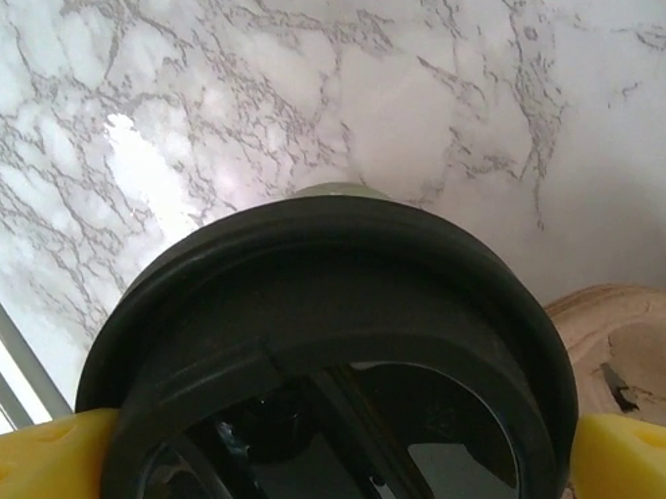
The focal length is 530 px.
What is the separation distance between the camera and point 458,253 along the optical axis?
9.1 cm

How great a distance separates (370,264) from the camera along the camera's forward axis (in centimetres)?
9.0

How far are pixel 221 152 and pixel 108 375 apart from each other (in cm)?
12.5

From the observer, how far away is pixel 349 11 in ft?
0.625

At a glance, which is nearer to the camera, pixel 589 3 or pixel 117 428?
pixel 117 428

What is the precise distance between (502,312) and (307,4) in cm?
14.5

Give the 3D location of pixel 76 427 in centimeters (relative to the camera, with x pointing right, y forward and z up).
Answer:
(-4.0, 8.4, -2.8)

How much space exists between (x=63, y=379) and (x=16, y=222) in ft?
0.227

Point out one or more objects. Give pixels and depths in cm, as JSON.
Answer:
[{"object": "lid", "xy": [324, 296], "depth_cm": 8.3}]

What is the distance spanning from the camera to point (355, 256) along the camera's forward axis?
0.301 ft

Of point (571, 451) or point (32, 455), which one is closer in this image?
point (32, 455)

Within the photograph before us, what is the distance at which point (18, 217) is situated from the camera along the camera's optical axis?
216mm

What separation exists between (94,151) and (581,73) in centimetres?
18.8

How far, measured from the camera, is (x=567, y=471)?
0.323 feet

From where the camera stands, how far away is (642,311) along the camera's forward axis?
5.91 inches

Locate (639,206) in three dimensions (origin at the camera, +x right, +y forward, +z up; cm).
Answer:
(11.7, 19.6, 1.6)

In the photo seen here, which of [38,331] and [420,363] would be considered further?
[38,331]

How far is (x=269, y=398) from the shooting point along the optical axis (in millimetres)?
84
